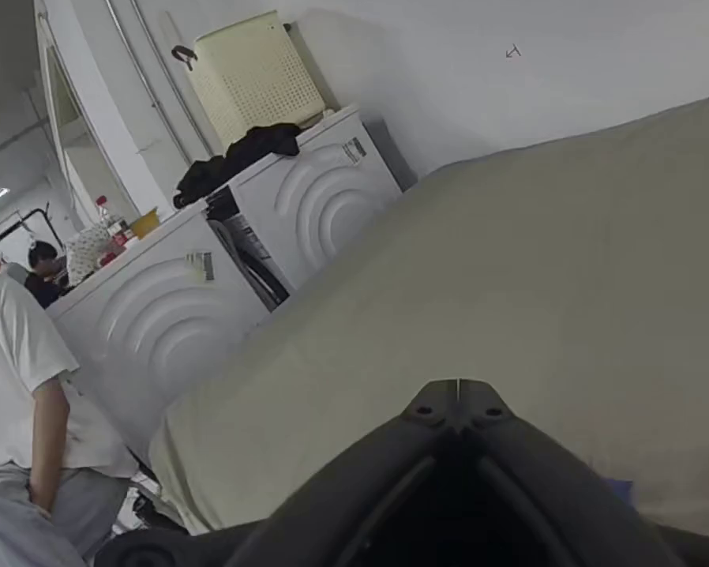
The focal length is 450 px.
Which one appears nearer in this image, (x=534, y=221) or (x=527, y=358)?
(x=527, y=358)

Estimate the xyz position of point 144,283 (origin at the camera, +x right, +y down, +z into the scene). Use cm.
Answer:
(-54.2, 1.9, 110.4)

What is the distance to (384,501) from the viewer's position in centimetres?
7.3

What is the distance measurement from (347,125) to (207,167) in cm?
50.7

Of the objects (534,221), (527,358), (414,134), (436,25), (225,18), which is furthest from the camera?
(225,18)

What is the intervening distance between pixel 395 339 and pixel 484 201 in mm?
444

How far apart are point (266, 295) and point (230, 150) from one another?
18.95 inches

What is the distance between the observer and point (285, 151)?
132.6 centimetres

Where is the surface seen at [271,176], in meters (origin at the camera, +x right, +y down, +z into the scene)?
(-0.253, -0.308, 1.311)

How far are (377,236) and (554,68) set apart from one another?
66.6 cm

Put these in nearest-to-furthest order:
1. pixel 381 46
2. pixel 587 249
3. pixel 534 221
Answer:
pixel 587 249 < pixel 534 221 < pixel 381 46

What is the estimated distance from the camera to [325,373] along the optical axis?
2.406ft

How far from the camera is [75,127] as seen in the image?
4219 millimetres

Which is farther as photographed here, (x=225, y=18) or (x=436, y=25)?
(x=225, y=18)

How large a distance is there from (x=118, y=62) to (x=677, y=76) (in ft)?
7.280

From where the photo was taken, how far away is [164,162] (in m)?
1.958

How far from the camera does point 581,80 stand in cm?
97.3

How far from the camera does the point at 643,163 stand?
2.163ft

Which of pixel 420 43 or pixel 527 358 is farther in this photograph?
pixel 420 43

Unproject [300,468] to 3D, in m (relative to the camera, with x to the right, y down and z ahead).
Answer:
(-0.077, 0.237, 0.557)

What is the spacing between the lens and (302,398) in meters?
0.707

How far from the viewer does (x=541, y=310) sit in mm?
527

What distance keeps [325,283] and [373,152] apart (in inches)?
24.84
